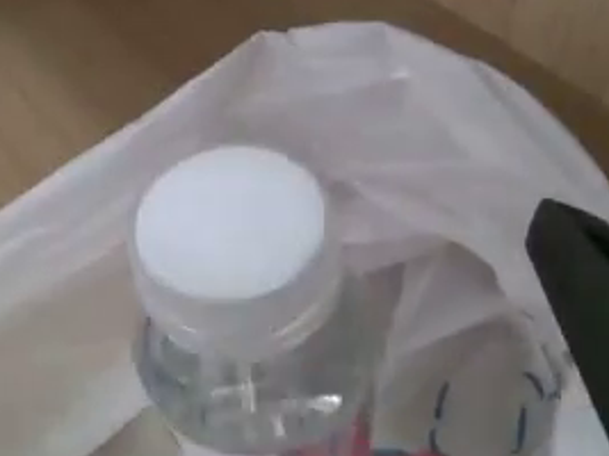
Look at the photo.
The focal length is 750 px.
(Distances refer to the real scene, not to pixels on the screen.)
Prompt: Can you measure point (432,404) to point (491,322)? A rough figure will do.
Response: About 0.04m

Prompt: Find the depth of point (122,368). A rough figure will do.
Response: About 0.31m

Prompt: How far does point (439,406) lie from the point of view of this shot? A rough figure will do.
Response: About 0.31m

